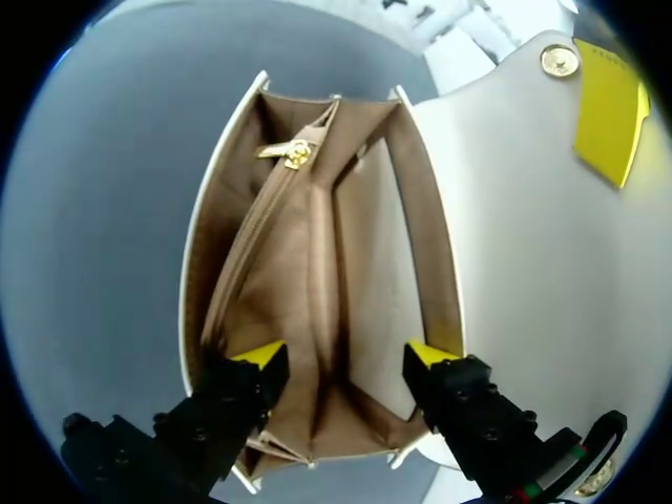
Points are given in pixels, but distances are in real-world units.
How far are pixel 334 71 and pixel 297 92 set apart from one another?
0.08 m

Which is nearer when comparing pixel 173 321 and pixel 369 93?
pixel 173 321

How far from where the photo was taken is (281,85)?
186mm

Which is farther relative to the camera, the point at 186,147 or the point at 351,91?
the point at 351,91

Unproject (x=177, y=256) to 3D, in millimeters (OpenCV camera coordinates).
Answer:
(-129, -4, 135)

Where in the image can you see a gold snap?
(558,62)

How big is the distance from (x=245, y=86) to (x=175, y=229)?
6.57 inches

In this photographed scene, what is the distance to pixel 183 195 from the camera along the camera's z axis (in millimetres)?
139

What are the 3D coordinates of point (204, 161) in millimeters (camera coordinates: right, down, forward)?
(-121, -86, 148)

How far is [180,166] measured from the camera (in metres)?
0.14

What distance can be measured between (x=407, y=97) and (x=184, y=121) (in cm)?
33.3

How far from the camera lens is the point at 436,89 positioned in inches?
13.89

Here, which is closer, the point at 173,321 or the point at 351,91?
the point at 173,321

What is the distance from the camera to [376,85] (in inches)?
10.18

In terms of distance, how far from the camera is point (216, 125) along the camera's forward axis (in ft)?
0.50

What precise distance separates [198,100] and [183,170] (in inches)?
3.38

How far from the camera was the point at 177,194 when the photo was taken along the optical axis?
13.6cm

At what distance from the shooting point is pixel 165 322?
0.407 feet
